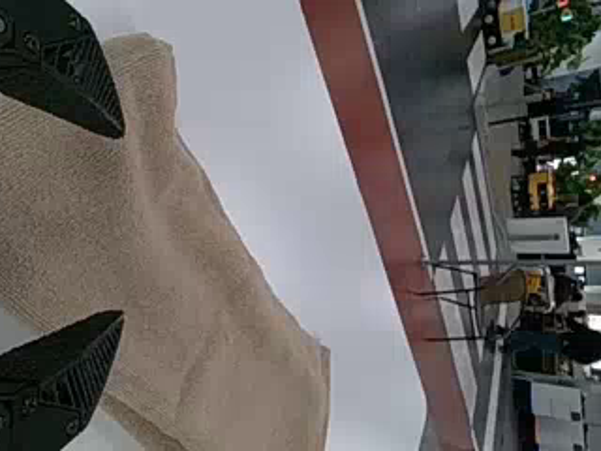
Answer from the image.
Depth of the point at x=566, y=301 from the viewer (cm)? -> 788.0
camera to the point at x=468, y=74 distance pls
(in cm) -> 598.3
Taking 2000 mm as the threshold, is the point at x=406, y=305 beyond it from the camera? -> Yes
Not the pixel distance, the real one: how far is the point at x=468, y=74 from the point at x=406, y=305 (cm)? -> 424.9
